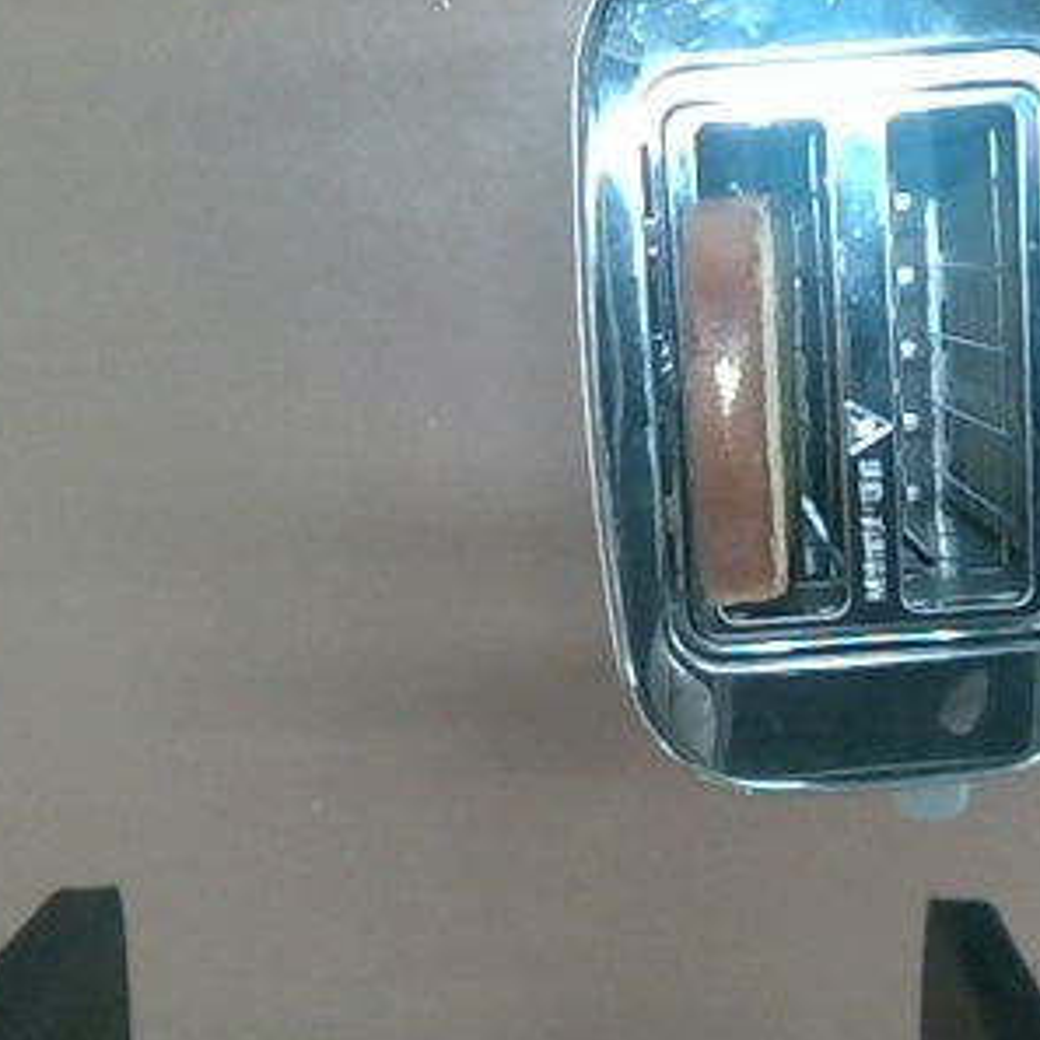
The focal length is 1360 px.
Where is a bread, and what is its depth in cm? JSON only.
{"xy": [733, 404], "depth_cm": 32.5}
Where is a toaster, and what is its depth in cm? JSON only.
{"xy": [859, 705], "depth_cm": 38.7}
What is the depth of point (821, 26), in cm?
36.3
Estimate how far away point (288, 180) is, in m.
0.55
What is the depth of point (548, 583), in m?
0.57
